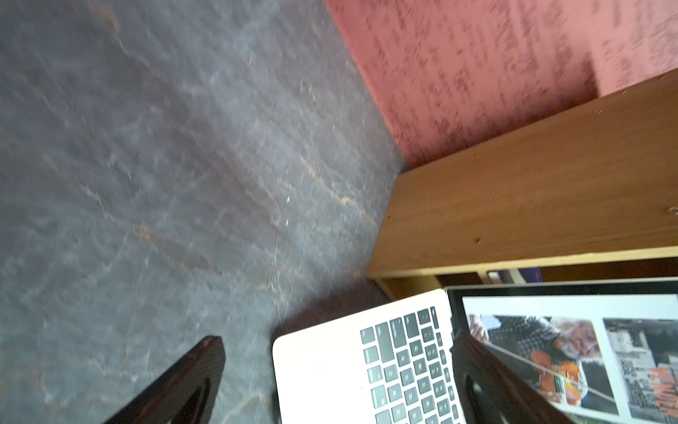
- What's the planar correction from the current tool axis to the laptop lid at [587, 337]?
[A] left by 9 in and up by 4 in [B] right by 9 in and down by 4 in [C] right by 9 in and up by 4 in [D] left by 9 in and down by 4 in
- B
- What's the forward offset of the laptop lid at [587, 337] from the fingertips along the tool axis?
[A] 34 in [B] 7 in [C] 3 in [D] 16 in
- C
